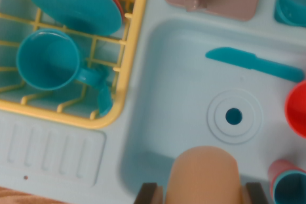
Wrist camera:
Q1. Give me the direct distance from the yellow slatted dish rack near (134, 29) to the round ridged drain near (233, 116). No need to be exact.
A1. Approximately 146 millimetres.

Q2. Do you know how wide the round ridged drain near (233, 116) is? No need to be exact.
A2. Approximately 58 millimetres.

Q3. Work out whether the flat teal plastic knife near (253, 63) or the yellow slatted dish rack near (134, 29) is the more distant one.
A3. The flat teal plastic knife.

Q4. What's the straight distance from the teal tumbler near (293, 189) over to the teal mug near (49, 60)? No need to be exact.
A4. Approximately 289 millimetres.

